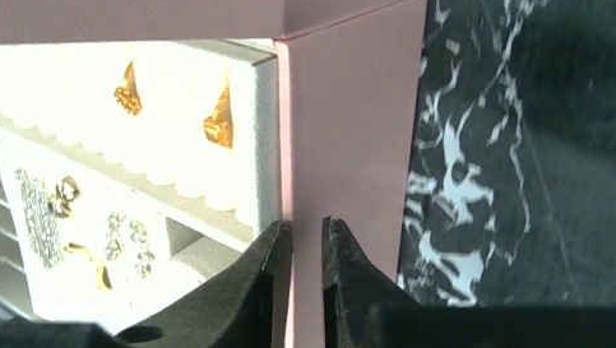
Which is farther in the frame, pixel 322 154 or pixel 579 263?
pixel 579 263

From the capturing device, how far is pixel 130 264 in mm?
215

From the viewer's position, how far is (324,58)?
0.464 feet

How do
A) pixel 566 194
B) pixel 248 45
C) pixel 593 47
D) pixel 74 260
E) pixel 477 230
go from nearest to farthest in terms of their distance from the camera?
pixel 248 45, pixel 593 47, pixel 566 194, pixel 477 230, pixel 74 260

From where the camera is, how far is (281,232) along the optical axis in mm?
135

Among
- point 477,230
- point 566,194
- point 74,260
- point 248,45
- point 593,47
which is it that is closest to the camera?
point 248,45

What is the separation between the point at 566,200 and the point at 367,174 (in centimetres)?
6.8

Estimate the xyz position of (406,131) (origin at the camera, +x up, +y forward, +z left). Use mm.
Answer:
(15, 201, -36)

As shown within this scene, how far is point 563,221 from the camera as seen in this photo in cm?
18.6

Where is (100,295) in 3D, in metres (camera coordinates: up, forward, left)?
(-0.051, 0.238, 0.088)

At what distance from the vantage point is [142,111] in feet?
0.594

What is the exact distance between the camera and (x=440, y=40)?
0.186 m

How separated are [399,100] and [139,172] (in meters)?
0.094

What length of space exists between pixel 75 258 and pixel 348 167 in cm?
13.6

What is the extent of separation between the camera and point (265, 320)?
10.3 cm

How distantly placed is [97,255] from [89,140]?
1.96 inches

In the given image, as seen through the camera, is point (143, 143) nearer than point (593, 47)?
No

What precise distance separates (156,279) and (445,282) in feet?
0.377

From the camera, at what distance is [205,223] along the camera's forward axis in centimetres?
17.3

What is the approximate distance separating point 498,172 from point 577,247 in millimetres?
37

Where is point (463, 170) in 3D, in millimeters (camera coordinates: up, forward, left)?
(1, 201, -57)

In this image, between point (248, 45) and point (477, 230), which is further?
point (477, 230)

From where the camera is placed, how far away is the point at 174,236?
7.62 inches
